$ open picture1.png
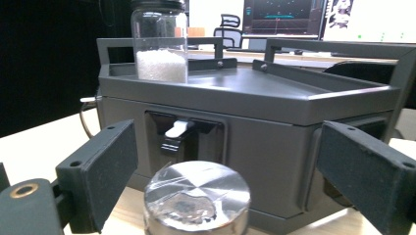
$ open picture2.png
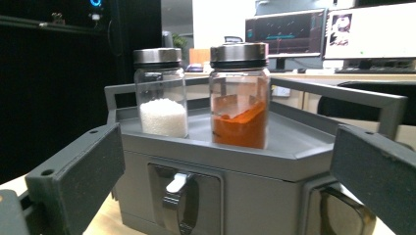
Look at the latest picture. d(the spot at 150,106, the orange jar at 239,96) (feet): 0.4
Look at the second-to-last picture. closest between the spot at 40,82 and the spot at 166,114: spot at 166,114
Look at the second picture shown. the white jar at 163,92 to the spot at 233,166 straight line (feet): 0.4
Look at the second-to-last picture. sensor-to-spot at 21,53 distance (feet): 3.7
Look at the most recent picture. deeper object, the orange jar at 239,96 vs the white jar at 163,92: white jar
